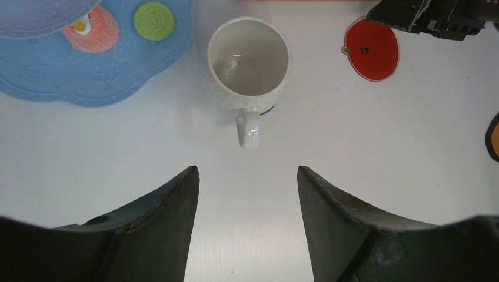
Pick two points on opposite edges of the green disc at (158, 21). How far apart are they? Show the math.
Physical span ≈ 4.5 cm
Opposite edges: (133, 21), (174, 21)
Span in the image = 174 - 133 = 41 px
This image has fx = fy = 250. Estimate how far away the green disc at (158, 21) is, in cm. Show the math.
Distance = focal length * physical span / span in the image = 250 * 4.5 / 41 = 27.4 cm
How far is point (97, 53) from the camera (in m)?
0.29
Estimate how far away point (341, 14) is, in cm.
34.0
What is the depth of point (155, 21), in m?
0.29
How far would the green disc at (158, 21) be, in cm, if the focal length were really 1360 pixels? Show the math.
Distance = focal length * physical span / span in the image = 1360 * 4.5 / 41 = 149.3 cm
